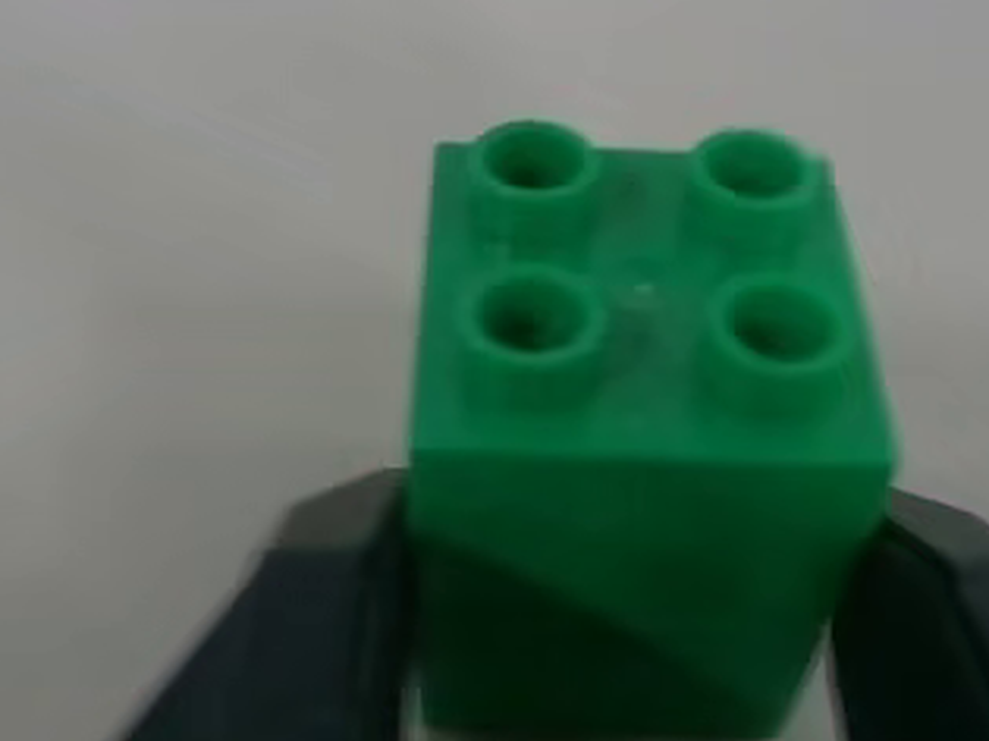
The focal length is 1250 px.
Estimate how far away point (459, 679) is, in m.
0.101
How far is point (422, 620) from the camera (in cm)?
9.5
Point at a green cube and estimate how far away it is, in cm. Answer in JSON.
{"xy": [635, 419], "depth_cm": 8.3}
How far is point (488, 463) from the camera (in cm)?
8.1
